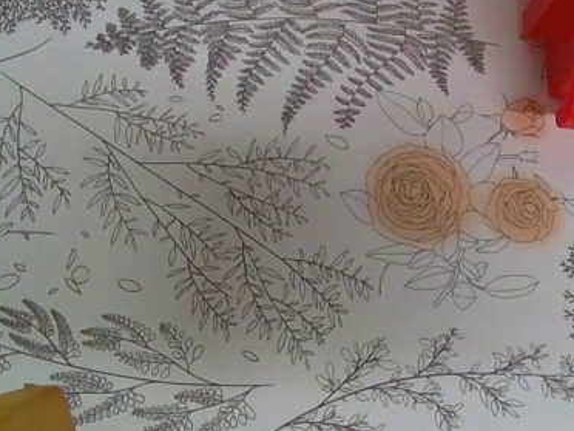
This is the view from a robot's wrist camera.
In camera coordinates, point x=276, y=107 has a depth of 0.23 m.
Point x=250, y=300 and point x=116, y=247 sit about 0.05 m from each other.
The range from the camera to point x=142, y=237 is 0.22 m.
The depth at point x=415, y=73 is 0.24 m.
